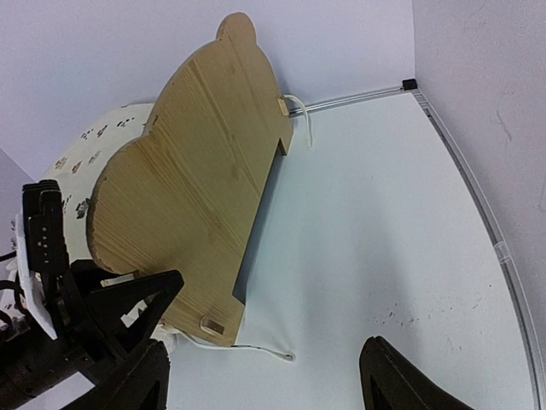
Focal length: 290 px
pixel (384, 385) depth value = 3.0 in
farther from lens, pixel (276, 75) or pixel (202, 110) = pixel (276, 75)
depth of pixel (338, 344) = 12.0 in
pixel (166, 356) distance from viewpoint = 3.9 in
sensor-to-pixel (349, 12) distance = 17.1 in
